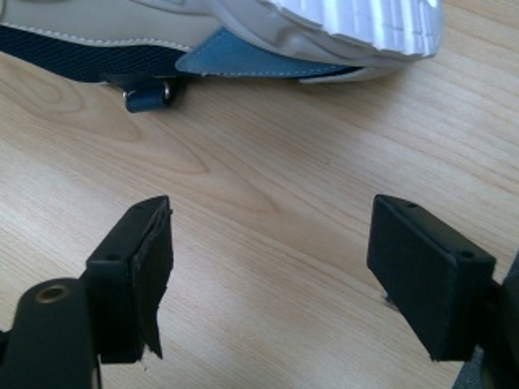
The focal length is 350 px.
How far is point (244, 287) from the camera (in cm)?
16.4
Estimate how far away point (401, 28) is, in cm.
11.8
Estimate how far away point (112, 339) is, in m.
0.071
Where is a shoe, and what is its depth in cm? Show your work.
Pixel: (140, 44)
Endpoints: (15, 55), (432, 55)
Size in the image = 432 - 15 = 417 px
Physical size: about 15.8 cm
Depth = focal length * physical size / size in the image = 350 * 15.8 / 417 = 13.3 cm
